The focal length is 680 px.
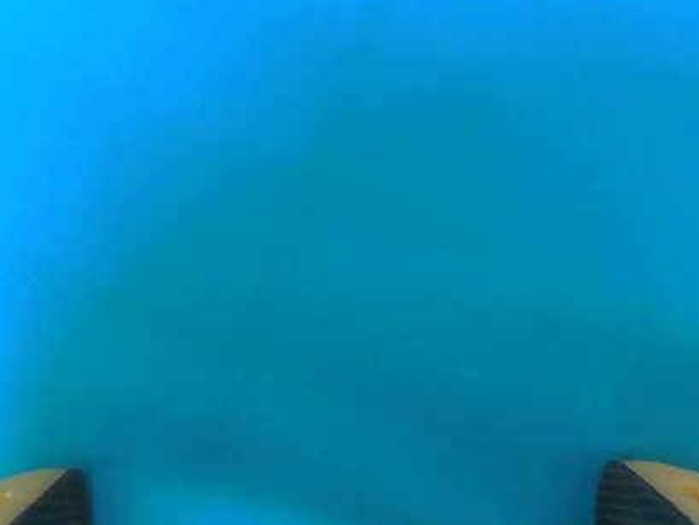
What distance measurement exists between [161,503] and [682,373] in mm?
73

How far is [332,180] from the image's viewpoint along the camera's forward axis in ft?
0.29

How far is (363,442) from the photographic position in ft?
0.30

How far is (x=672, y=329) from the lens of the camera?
9.0 centimetres

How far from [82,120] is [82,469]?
0.156 ft

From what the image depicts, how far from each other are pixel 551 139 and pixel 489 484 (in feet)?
0.15

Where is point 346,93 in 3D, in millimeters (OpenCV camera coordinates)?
(0, -22, 85)

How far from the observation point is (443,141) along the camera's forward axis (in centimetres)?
8.7

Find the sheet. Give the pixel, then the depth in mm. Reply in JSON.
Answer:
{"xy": [328, 142], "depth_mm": 87}

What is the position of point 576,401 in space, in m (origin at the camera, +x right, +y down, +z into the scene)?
(0.030, 0.019, 0.092)

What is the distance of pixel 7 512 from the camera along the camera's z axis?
7.6 centimetres

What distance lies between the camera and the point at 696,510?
7.4 centimetres

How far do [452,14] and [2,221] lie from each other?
0.211ft

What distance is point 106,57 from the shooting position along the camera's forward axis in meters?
0.09

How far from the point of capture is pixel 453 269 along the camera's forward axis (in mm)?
90
